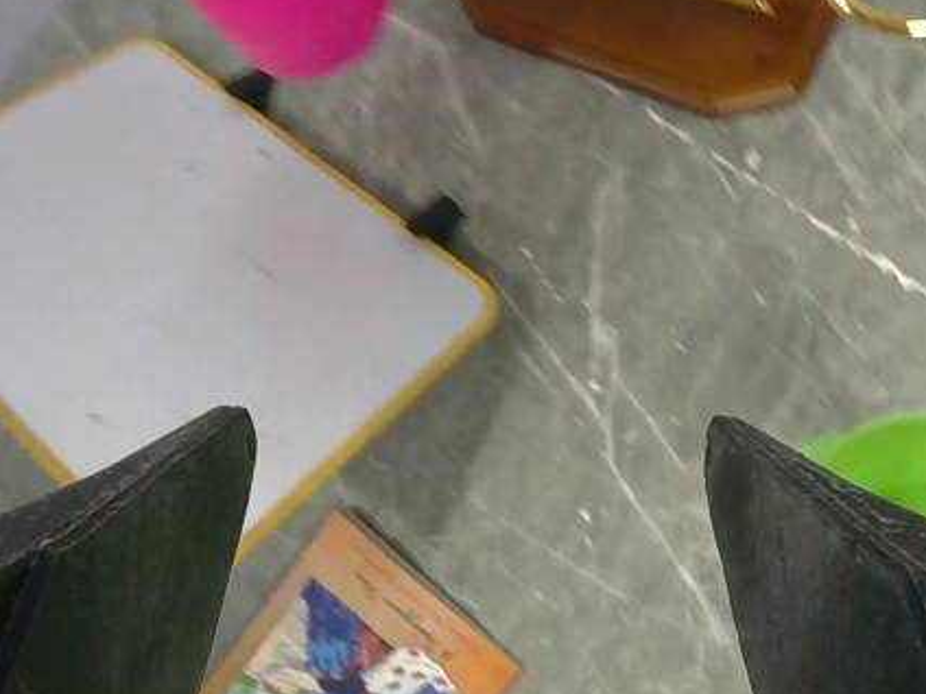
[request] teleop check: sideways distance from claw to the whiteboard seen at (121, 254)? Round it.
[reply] The horizontal offset in the image from the tool tip to the whiteboard seen at (121, 254) is 19 cm to the left.
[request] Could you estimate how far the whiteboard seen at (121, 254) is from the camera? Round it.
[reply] The z-distance from the camera to the whiteboard seen at (121, 254) is 44 cm.
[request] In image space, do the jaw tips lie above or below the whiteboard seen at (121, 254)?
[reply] In the picture, the jaw tips are below the whiteboard seen at (121, 254).
